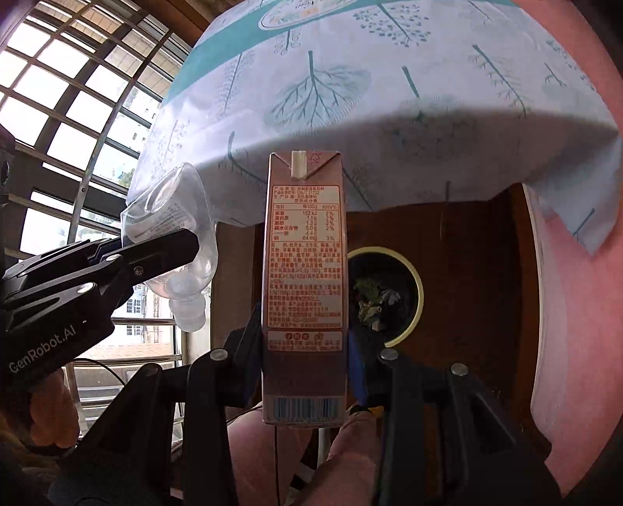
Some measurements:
Find the depth of the spot at (269, 287). Report lengths in mm. No need to be exact. Return JSON.
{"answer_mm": 102}

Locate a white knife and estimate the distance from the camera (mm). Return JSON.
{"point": null, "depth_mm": null}

Locate a carton and estimate the distance from the camera (mm). Return JSON.
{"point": [304, 280], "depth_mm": 102}

What's the z-distance of the spot at (360, 361) from the camera (mm)? No need to be exact. Return JSON.
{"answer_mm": 74}

